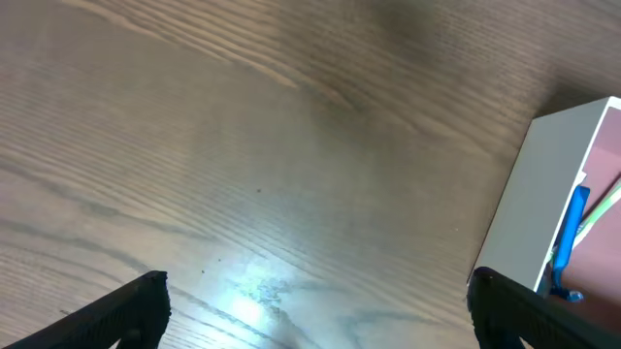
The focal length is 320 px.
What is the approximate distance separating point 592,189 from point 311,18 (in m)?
0.351

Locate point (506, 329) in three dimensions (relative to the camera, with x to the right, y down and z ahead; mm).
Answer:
(50, 39, 79)

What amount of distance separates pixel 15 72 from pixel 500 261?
530 mm

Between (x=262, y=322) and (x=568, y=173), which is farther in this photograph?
(x=262, y=322)

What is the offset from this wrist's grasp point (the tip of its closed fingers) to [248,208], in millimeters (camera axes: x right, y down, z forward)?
(-65, 2, 237)

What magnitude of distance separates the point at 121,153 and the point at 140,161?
0.84 inches

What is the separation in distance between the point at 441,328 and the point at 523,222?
14.0 centimetres

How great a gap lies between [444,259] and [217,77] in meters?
0.309

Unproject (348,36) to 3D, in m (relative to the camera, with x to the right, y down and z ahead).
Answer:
(0.039, -0.149, 0.336)

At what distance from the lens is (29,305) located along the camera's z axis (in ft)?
1.077

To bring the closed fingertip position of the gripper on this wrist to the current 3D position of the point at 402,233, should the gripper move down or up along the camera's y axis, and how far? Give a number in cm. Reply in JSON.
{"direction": "down", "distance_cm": 2.8}

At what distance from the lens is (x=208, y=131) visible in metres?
0.333

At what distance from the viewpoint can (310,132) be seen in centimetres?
33.4

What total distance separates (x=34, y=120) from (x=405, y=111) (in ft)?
1.294

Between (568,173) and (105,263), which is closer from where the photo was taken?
(568,173)

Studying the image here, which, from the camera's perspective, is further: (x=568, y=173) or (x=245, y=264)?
(x=245, y=264)

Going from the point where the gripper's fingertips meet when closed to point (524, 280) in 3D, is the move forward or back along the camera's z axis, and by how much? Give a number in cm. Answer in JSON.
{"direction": "forward", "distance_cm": 16.0}

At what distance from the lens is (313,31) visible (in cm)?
33.6

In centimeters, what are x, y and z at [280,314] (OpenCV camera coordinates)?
(-3.3, 14.7, 33.0)

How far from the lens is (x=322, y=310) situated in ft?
1.085

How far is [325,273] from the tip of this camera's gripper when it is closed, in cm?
24.7

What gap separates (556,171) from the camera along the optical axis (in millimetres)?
269

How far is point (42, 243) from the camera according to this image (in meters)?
0.330

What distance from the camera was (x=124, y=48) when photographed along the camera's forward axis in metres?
0.334

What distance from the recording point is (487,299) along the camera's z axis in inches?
3.42
